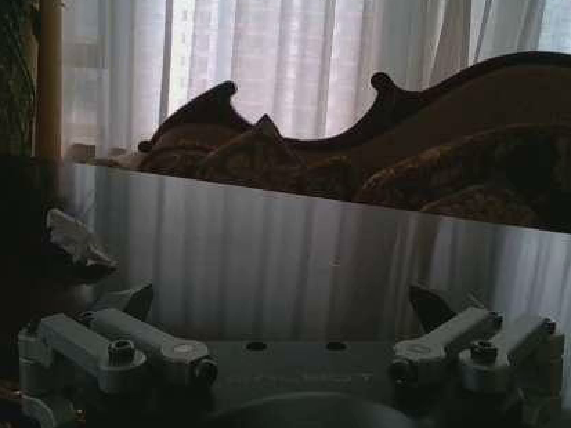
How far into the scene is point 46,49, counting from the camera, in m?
~2.616m
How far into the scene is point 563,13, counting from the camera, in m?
~2.178m
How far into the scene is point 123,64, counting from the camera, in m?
~2.647m
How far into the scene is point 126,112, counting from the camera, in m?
~2.706m
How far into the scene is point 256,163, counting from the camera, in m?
~1.630m
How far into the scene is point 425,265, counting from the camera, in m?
~0.494m
